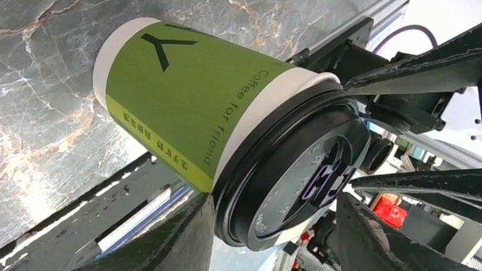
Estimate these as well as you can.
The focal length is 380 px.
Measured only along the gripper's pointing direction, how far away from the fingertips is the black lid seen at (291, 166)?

0.8 cm

